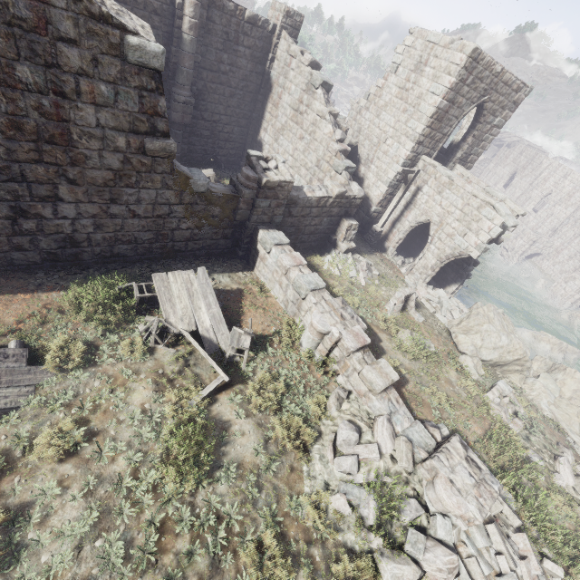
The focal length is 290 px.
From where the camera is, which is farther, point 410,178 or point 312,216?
point 410,178

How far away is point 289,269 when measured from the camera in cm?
952

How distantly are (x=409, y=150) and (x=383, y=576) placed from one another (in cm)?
1662

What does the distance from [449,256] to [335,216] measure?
638cm

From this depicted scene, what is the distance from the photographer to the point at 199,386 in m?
6.75

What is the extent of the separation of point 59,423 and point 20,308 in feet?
11.2

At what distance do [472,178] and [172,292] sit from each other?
1747 cm

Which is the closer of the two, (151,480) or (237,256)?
(151,480)

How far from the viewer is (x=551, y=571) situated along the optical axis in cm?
604

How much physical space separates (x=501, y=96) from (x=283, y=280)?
1572cm

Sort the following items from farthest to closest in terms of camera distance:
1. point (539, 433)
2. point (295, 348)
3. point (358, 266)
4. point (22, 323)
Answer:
point (358, 266), point (539, 433), point (295, 348), point (22, 323)

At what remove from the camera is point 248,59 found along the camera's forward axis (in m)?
15.4

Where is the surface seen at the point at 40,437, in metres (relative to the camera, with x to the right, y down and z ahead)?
(-4.40, 2.60, 5.11)

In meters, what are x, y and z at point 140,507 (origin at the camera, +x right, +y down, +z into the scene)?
(-2.56, 3.71, 4.95)

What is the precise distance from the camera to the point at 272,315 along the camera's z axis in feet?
31.7

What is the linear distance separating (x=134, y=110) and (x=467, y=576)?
38.4 ft

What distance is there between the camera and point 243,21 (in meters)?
14.1

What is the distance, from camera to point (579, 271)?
31.0 metres

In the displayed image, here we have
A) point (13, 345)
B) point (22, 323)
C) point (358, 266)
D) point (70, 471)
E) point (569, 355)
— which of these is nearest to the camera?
point (70, 471)

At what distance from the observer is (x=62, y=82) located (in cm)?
568

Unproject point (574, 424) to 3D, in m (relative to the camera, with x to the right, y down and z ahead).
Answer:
(10.98, 5.20, 11.21)

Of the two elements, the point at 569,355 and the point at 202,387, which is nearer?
the point at 202,387

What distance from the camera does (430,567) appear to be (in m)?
5.37
